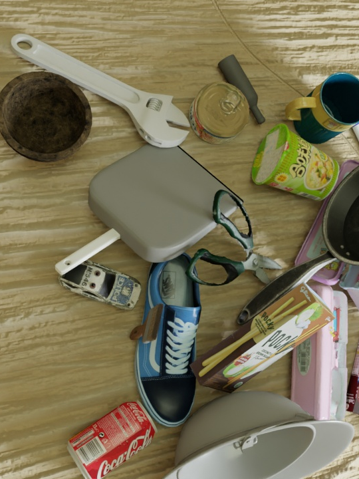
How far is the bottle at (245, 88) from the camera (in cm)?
95.1
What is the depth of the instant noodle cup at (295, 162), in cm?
93.3
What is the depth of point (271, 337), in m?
0.808
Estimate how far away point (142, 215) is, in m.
0.805
